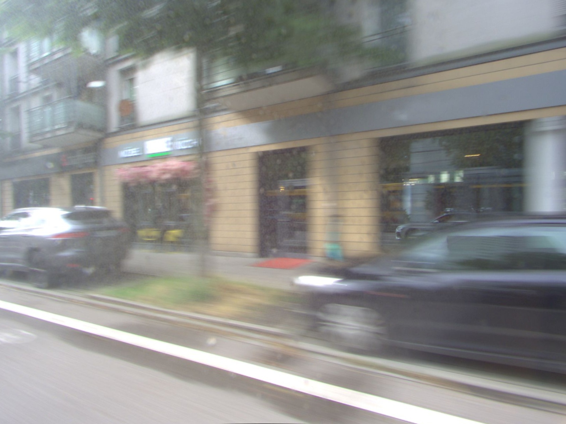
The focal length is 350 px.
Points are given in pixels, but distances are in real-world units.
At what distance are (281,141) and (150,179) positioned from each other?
5593 mm

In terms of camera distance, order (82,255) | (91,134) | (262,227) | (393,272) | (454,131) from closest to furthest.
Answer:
(393,272) → (82,255) → (454,131) → (262,227) → (91,134)

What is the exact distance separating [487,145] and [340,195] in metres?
5.55

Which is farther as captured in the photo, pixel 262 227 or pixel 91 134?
pixel 91 134

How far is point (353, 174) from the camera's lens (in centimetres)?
868

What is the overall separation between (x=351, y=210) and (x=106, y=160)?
996 centimetres

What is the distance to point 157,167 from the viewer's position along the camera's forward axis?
464 inches

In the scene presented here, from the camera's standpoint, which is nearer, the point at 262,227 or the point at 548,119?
the point at 548,119

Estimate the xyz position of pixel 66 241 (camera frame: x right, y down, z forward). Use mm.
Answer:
(-4377, 571, 6758)

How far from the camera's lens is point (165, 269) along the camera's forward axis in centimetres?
770

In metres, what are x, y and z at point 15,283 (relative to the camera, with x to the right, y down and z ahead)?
(-5.94, 1.52, 7.35)

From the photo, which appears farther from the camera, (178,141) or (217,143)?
(178,141)

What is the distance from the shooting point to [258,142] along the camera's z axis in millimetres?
9904

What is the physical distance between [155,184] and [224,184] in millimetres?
3549

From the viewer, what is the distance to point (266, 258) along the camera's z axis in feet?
32.7

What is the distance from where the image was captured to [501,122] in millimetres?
7239

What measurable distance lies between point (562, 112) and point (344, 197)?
4.39m

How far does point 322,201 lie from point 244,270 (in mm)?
2650

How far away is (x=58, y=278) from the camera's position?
7.32 metres

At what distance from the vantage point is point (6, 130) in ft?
53.1

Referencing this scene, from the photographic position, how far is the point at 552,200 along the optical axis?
693 centimetres

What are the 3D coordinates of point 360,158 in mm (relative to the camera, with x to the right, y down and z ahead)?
(1870, -1239, 8581)

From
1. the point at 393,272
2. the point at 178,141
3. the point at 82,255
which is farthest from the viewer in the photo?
the point at 178,141
